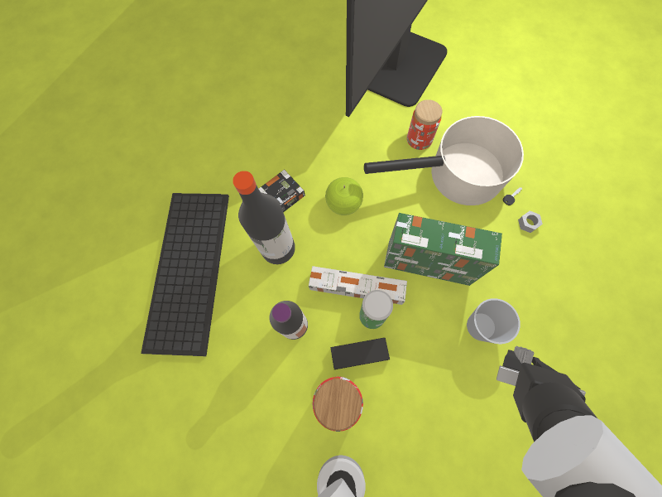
I'm trying to tell which is farther from the camera, the block at (x=360, y=353) or pixel (x=453, y=214).
pixel (x=453, y=214)
Quick one: depth of the box at (x=442, y=249)? In centimeters, please. No need to be exact.
approx. 64 centimetres
From where the camera is, is the can at (x=376, y=309) the more distant one compared to the pot at (x=470, y=158)? Reply YES or NO.
NO
Find the distance between the pot at (x=470, y=158) and the box at (x=442, y=249). In centimeters, please. No need to be exact.
approx. 34 centimetres
Need the closer of pixel (x=453, y=138) and pixel (x=359, y=69) to the camera.
pixel (x=359, y=69)
Tell me the distance from the camera to pixel (x=187, y=266). In centimeters, please. No need to be exact.
approx. 79 centimetres
